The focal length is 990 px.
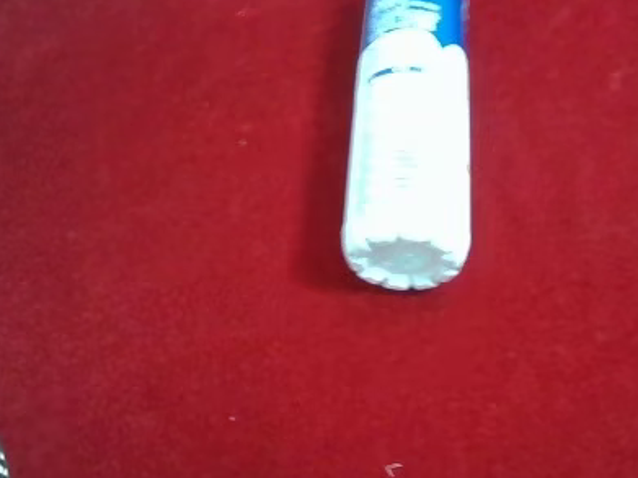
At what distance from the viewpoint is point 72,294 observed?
42.8 cm

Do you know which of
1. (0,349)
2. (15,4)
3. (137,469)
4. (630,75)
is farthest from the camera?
(15,4)

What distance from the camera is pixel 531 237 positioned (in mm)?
423

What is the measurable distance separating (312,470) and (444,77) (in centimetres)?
17.1

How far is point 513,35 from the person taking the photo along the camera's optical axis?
1.591 feet

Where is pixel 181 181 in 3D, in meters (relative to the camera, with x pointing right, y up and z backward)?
(-0.061, 0.026, -0.454)

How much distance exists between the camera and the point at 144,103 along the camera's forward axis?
0.48m

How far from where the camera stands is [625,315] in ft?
1.31

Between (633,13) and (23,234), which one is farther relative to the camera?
(633,13)

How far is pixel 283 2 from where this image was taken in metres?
0.51

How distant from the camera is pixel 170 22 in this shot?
0.51 metres

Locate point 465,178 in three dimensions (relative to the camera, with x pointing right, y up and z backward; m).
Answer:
(0.061, 0.025, -0.410)

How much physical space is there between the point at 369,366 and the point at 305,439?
1.53 inches

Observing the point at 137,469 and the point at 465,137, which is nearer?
the point at 137,469

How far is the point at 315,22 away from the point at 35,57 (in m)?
0.14

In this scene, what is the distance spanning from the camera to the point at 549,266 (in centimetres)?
41.5

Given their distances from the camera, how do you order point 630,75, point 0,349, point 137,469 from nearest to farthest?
point 137,469 → point 0,349 → point 630,75

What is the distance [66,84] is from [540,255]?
0.24 metres

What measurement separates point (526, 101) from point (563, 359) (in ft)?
0.44

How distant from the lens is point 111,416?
0.40 meters

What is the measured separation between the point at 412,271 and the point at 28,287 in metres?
0.16

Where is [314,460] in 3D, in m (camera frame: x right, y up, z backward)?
(-0.002, -0.085, -0.379)
